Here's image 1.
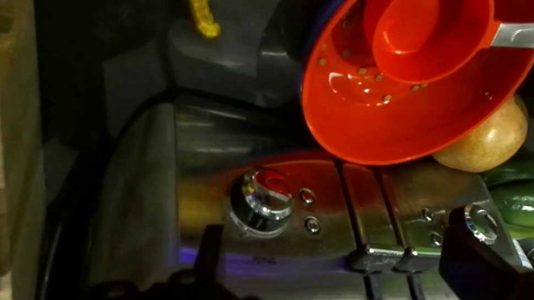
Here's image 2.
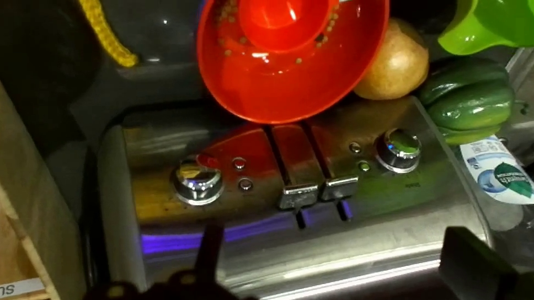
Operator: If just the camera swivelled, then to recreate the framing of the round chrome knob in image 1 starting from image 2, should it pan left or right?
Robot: right
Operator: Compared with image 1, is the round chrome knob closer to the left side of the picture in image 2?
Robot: no
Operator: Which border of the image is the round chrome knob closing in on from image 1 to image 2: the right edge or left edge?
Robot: right edge
